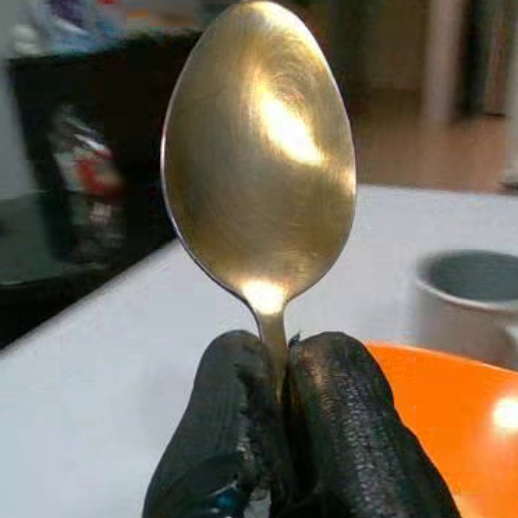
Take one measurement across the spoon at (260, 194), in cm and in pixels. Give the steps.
Physical size: about 4.0 cm
Endpoints: (167, 207), (355, 181)
Size in the image = sqrt((355 - 167)^2 + (207 - 181)^2) = 190 px
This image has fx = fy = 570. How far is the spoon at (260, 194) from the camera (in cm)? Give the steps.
Depth = focal length * physical size / size in the image = 570 * 4.0 / 190 = 12.0 cm
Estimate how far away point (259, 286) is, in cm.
11.4
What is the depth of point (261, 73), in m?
0.114
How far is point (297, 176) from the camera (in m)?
0.116
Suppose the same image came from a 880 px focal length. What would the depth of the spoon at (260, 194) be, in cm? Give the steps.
Depth = focal length * physical size / size in the image = 880 * 4.0 / 190 = 18.5 cm
